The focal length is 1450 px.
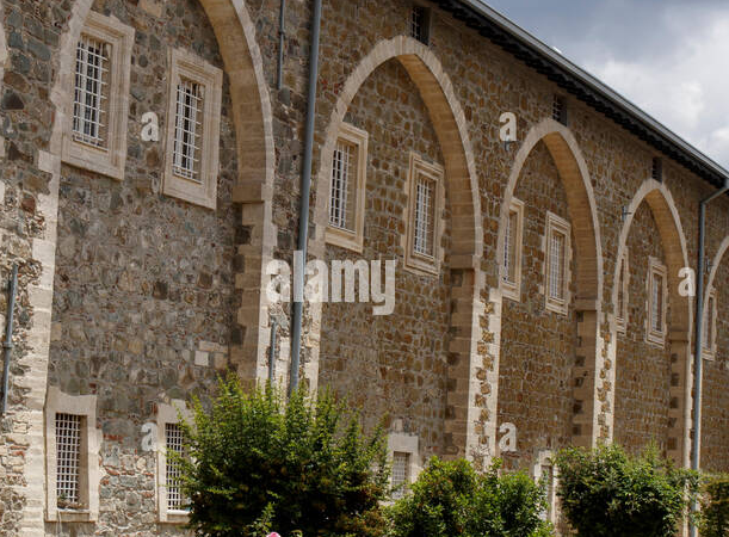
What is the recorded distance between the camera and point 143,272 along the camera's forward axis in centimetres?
1685

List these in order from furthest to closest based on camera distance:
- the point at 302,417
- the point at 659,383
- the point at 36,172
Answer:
the point at 659,383 > the point at 36,172 > the point at 302,417

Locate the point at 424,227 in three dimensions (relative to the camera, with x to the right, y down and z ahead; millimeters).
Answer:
(951, -654, 23244)

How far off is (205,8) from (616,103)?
11.9 metres

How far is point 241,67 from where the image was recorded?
1849 cm

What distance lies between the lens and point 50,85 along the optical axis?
1519cm

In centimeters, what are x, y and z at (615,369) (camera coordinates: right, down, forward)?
(510, 206, 2956)

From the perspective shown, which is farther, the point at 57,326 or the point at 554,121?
the point at 554,121

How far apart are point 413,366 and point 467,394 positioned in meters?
1.36

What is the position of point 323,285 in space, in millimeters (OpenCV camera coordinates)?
(-555, 238, 19754)

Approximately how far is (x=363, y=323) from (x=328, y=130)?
3.02 m

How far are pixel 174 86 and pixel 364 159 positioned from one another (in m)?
4.53

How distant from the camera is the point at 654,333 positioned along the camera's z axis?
32.4 m

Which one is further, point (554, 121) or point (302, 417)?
point (554, 121)

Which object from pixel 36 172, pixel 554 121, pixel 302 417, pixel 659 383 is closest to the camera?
pixel 302 417

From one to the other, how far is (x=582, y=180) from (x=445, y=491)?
1530 cm

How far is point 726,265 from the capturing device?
37.1 metres

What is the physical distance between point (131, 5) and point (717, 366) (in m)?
23.0

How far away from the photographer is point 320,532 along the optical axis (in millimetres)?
11530

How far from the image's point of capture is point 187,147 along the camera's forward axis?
18001 millimetres

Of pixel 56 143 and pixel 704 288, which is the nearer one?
pixel 56 143

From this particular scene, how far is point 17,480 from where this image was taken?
14390mm

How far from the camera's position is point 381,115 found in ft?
72.0
